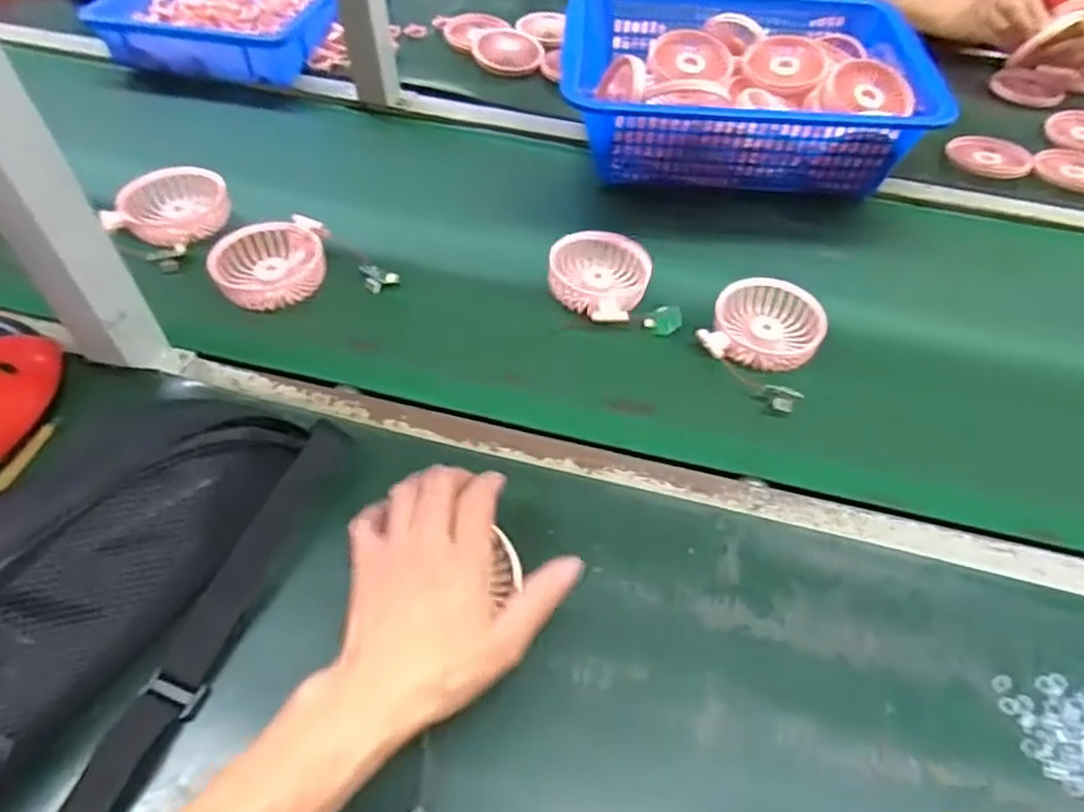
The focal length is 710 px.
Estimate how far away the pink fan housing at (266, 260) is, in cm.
62.6
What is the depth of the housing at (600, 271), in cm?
61.2
